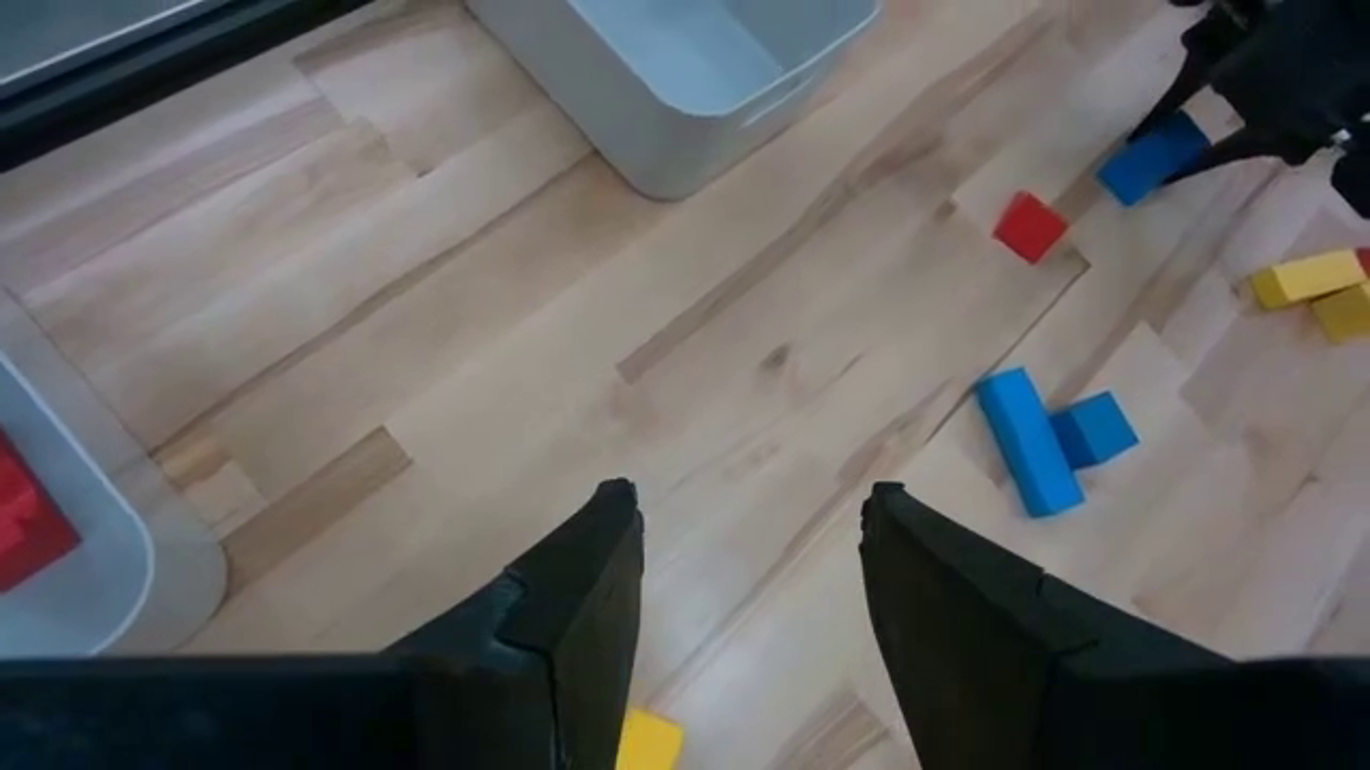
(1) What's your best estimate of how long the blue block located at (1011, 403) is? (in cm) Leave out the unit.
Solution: 7.3
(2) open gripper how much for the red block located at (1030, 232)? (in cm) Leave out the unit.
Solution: 3.2
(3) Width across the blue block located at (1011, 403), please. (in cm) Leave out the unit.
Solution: 2.8
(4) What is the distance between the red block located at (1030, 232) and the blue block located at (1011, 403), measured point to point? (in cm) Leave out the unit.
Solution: 11.6
